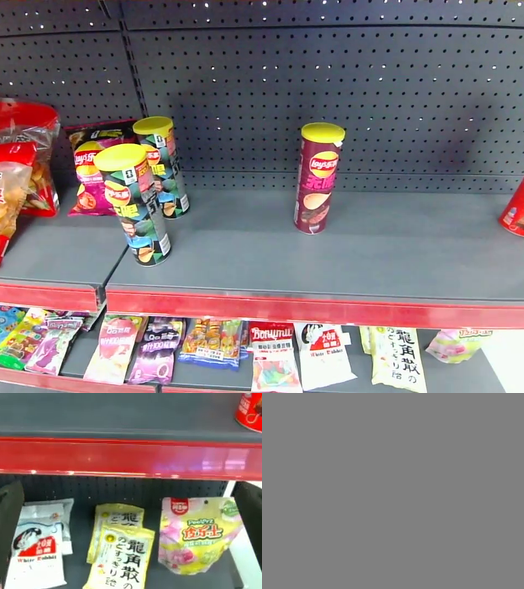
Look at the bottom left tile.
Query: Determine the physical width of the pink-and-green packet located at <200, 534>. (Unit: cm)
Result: About 16.1cm across.
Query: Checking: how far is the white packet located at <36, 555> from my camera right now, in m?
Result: Its depth is about 0.643m.
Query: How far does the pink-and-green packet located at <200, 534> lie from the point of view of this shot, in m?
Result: Approximately 0.568m.
